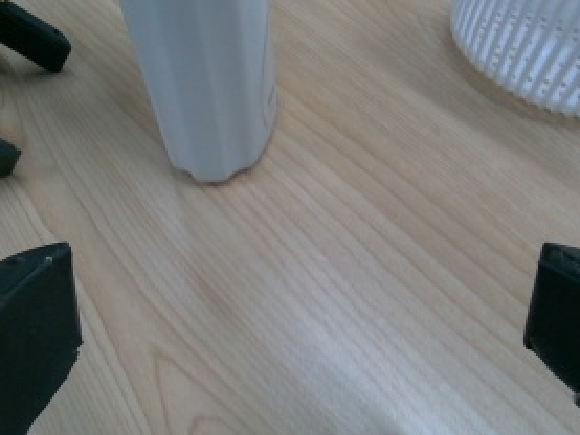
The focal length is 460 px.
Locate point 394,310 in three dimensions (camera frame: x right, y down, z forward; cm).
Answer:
(4.0, 3.6, 17.6)

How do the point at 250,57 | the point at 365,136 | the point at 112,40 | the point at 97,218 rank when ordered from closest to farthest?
the point at 250,57 → the point at 97,218 → the point at 365,136 → the point at 112,40

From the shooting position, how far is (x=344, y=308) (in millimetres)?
176

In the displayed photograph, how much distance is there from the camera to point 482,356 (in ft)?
0.544

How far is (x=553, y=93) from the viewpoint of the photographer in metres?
0.223

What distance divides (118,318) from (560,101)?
0.730ft

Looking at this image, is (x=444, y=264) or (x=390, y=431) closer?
(x=390, y=431)

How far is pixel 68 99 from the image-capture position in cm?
25.5

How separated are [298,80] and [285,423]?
179 millimetres

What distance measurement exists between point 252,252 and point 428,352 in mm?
79

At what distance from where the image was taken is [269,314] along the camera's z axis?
0.175 metres

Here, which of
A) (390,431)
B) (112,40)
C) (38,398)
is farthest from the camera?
(112,40)

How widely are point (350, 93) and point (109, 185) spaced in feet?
0.441

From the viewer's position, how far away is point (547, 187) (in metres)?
0.209

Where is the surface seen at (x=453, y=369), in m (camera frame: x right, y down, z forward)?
(0.058, 0.054, 0.163)

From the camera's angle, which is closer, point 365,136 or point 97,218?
point 97,218

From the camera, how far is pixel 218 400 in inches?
6.16

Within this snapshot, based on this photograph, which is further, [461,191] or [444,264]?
[461,191]

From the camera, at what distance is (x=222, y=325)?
0.567 ft

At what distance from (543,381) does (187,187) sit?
16.4cm

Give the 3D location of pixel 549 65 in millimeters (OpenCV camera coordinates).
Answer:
(118, -69, 216)

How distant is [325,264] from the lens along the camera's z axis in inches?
7.40

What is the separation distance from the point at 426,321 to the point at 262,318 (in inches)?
2.42
